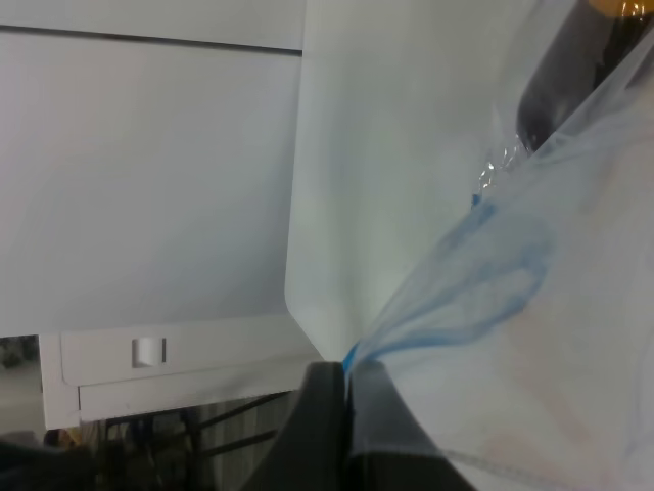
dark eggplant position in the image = <557, 77>
